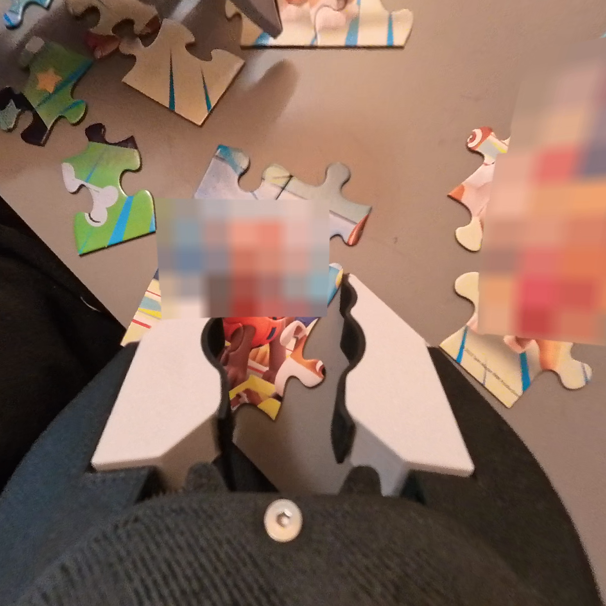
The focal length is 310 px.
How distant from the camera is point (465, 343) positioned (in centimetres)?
15.2

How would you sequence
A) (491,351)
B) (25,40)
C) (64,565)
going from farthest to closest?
(25,40) > (491,351) > (64,565)

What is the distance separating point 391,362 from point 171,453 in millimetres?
58

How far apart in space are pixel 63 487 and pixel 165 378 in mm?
29

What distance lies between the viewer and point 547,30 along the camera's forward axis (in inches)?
6.54

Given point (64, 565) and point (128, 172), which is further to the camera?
point (128, 172)

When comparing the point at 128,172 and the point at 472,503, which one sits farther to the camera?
the point at 128,172

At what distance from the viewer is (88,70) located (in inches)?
6.96

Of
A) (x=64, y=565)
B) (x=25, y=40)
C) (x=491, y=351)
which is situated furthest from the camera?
(x=25, y=40)

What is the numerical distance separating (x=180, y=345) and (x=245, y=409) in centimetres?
7.6

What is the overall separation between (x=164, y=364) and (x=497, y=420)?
0.081 meters

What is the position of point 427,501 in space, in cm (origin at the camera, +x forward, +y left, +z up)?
(5.8, -2.2, -3.6)

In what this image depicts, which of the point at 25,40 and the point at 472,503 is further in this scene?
the point at 25,40

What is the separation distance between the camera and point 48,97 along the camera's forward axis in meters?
0.175

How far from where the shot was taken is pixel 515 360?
15.0 centimetres

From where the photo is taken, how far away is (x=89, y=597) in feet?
0.132

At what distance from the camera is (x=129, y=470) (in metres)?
0.059

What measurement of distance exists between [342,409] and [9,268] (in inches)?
7.80

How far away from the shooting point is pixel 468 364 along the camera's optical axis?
0.150m

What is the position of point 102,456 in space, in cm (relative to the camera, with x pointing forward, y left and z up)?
(6.0, 4.0, -3.0)

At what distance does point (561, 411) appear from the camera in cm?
14.7

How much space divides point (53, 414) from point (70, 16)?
0.229 metres

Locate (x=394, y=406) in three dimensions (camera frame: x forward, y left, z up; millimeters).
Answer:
(74, -21, -24)
